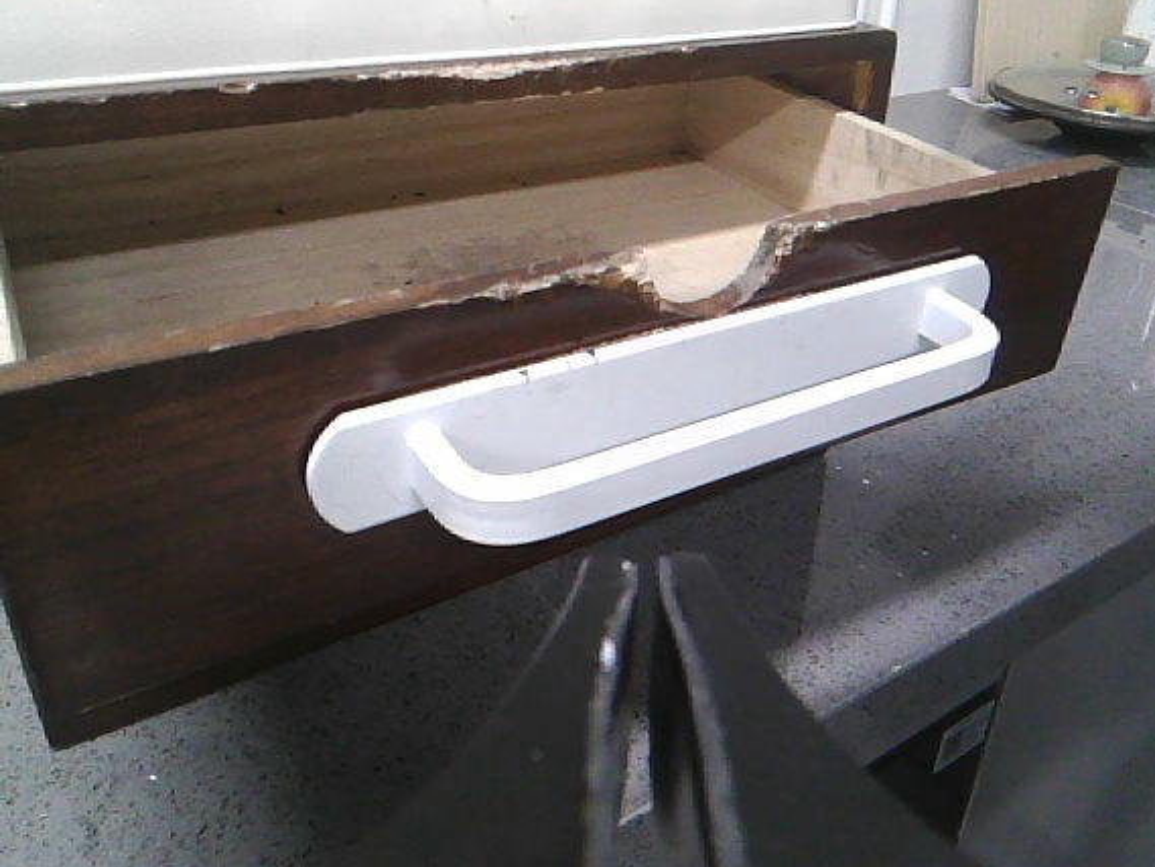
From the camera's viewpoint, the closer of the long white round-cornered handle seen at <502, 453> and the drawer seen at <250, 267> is the long white round-cornered handle.
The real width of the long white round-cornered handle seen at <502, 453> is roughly 3.8 cm.
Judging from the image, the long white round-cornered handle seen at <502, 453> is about 17.9 cm long.
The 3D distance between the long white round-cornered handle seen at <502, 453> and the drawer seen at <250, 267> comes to 18.7 cm.
